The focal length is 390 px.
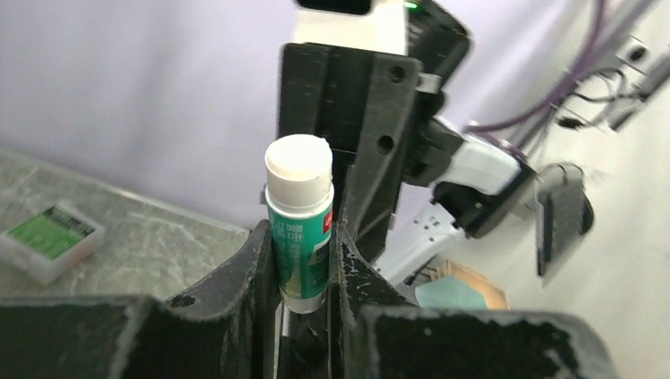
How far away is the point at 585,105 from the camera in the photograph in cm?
65.4

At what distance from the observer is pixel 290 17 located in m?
0.619

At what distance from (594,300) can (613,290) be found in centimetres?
7.3

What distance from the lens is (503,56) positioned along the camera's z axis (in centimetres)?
72.0

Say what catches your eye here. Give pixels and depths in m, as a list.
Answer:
- green label [49,240]: 0.532 m

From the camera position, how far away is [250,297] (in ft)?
0.260

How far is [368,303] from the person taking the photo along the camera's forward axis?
0.076 meters

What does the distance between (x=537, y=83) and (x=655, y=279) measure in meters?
1.123

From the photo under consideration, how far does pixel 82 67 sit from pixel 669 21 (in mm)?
1107

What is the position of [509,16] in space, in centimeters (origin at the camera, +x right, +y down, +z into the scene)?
(30.6, -30.4, 67.9)

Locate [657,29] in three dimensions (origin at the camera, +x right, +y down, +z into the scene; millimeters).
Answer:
(640, -319, 775)

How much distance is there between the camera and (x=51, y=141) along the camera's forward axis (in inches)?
27.93

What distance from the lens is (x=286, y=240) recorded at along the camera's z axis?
113 millimetres

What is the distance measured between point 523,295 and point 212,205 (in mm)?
1123

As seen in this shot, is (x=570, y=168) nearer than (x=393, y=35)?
No

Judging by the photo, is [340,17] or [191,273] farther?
[191,273]

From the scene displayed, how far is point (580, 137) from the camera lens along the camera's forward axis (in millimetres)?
1008

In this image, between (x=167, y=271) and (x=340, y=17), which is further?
(x=167, y=271)
